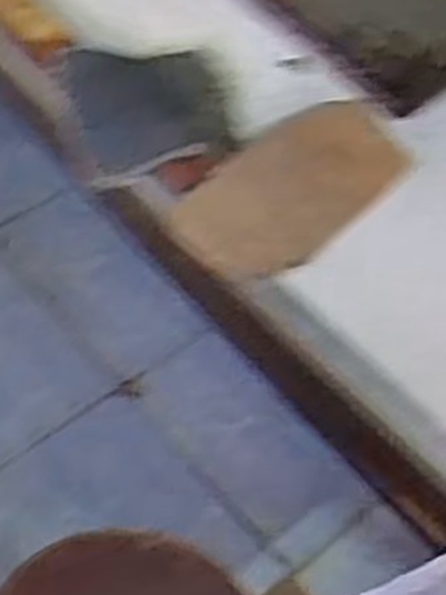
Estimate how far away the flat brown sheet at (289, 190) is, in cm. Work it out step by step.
Edges: (200, 261), (378, 117)
Physical span ≈ 22.6 cm
Span in pixels = sqrt((378 - 200)^2 + (261 - 117)^2) = 229 px
Focal length ≈ 1040 px
Depth = focal length * physical span / span in pixels = 1040 * 22.6 / 229 = 102.6 cm
